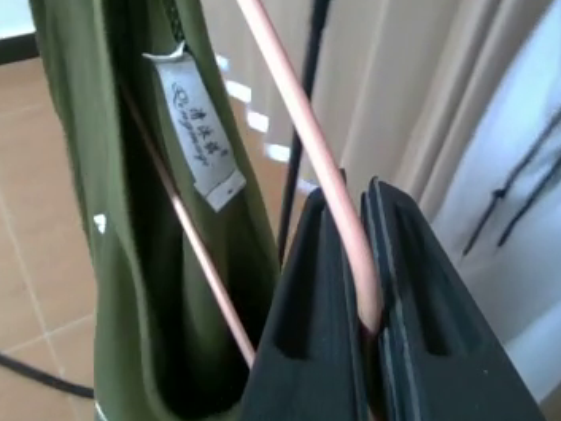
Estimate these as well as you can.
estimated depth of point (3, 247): 131.8 centimetres
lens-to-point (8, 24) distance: 173.4 centimetres
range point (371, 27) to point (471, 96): 19.6 centimetres
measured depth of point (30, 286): 124.8 centimetres
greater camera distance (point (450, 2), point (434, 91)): point (434, 91)
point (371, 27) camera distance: 83.0 centimetres
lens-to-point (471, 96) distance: 79.4 centimetres
